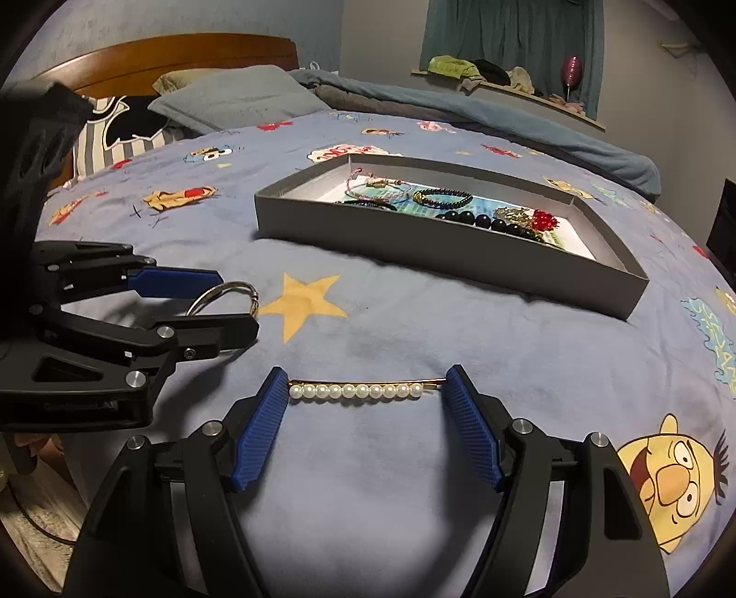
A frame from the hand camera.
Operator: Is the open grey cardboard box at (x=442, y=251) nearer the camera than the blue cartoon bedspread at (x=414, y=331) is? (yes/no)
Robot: no
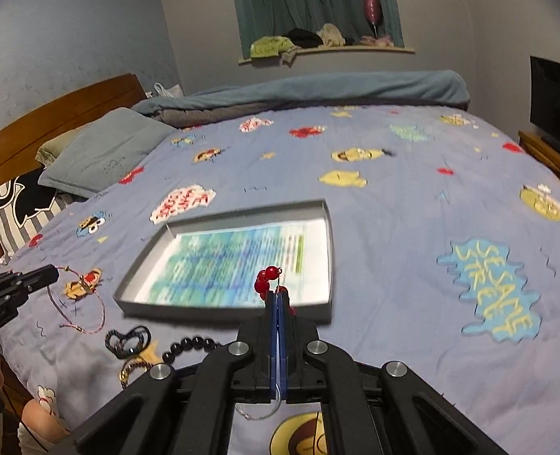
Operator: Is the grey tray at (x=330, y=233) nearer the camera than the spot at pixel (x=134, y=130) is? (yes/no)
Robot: yes
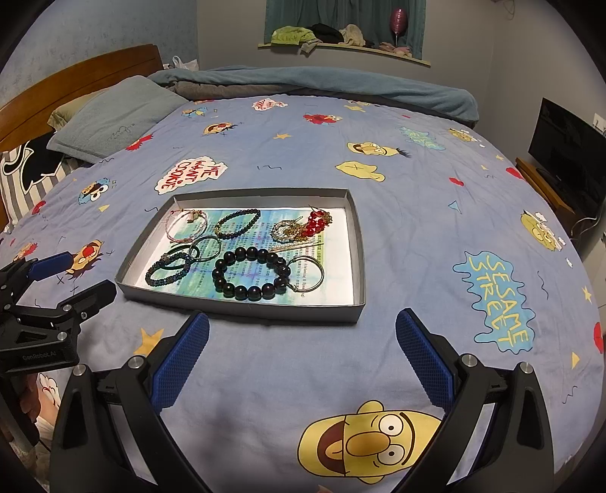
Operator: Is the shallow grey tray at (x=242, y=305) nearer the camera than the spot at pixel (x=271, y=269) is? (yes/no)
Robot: yes
